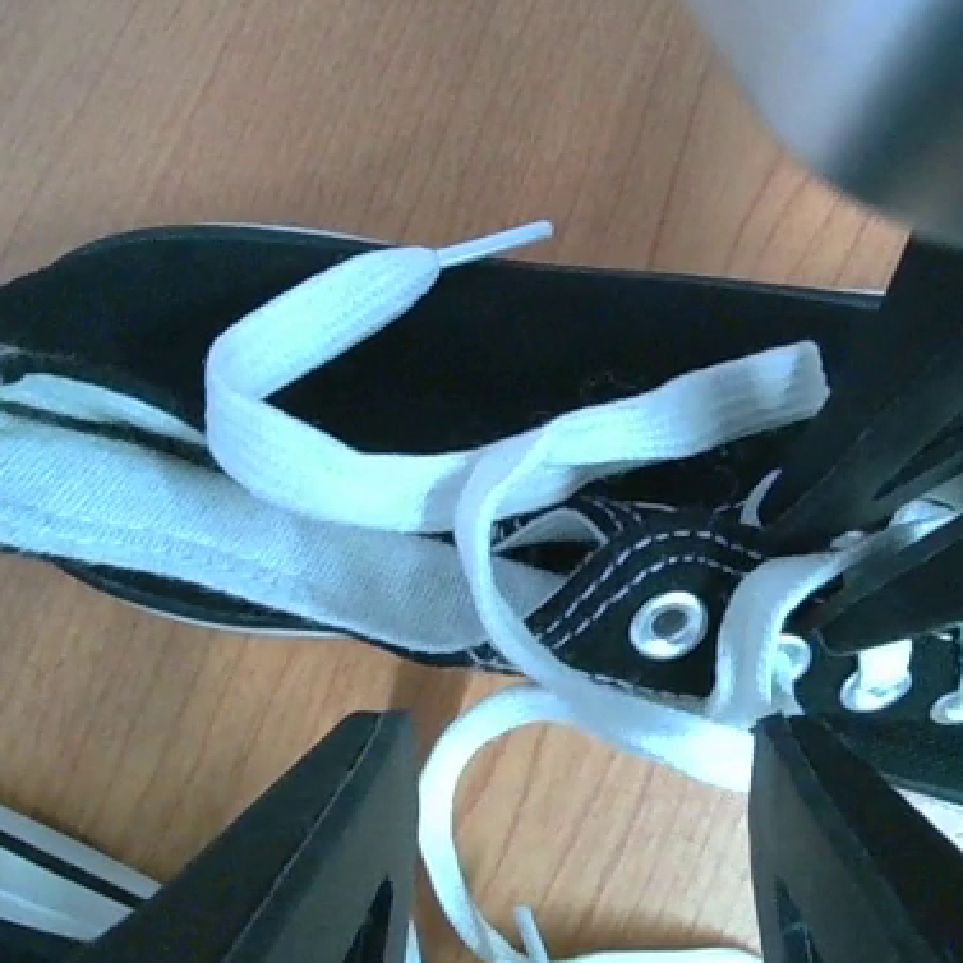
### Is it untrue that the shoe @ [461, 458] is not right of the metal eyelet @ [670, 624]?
No.

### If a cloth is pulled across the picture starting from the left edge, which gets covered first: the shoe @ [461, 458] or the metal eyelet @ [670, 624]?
The shoe.

